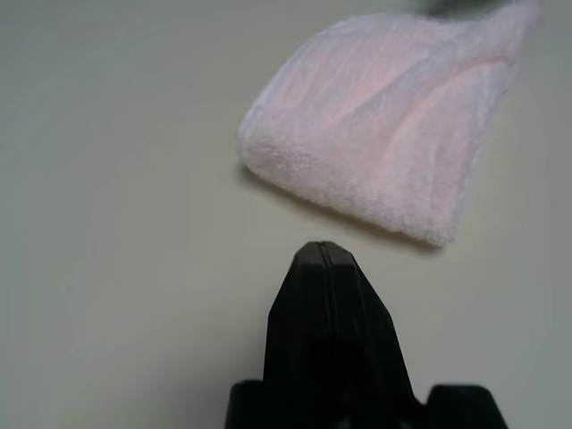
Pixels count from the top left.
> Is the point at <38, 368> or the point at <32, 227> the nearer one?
The point at <38, 368>.
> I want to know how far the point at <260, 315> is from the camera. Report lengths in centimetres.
About 17.0 cm.
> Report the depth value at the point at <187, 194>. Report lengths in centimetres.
About 22.8 cm.
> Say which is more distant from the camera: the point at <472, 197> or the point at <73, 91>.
The point at <73, 91>.
